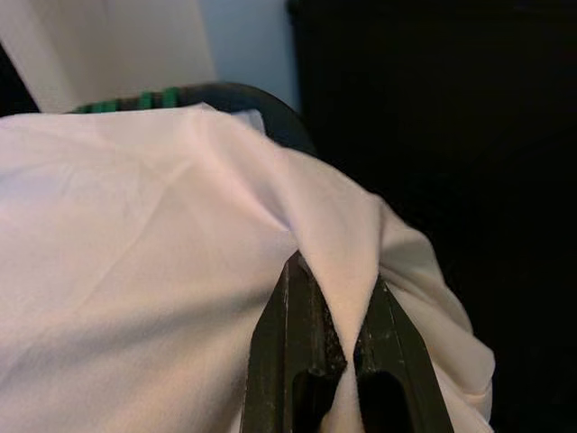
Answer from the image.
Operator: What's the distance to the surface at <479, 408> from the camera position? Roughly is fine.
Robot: Around 12 cm.
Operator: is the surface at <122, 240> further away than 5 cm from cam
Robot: Yes.
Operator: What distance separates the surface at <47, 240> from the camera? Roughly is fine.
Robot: Around 11 cm.
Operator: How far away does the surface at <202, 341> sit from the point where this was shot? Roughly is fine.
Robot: Around 8 cm.
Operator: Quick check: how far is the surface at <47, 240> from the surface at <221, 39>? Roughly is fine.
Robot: Around 46 cm.
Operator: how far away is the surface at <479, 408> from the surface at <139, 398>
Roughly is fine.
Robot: Around 10 cm.
